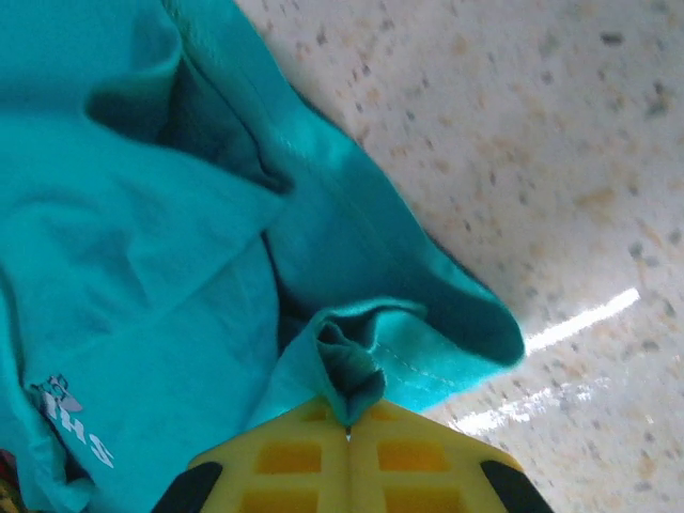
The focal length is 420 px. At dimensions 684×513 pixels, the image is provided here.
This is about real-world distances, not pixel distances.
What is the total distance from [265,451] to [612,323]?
0.084m

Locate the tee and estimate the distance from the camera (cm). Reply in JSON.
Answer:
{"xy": [127, 214], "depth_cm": 15.7}

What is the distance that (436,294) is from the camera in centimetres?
11.3

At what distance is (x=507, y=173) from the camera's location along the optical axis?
9.6 cm

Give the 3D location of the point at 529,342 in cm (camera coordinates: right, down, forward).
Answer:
(5.0, 2.2, 11.1)

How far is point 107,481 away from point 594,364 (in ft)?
1.249

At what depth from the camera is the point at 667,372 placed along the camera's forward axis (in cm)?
9.7

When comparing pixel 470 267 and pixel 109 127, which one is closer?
pixel 470 267

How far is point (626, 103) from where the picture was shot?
0.080m

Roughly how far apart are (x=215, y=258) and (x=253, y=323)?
0.029 meters

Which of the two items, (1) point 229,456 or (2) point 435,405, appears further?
(2) point 435,405

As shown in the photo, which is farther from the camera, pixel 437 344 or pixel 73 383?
pixel 73 383

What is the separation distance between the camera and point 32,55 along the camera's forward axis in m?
0.150

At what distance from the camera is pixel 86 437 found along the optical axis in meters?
0.319

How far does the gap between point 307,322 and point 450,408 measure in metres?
0.054

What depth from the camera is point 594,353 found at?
104mm

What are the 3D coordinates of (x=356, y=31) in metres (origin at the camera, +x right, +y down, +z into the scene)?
(0.003, -0.054, 0.098)

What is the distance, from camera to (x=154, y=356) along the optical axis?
20.9 cm
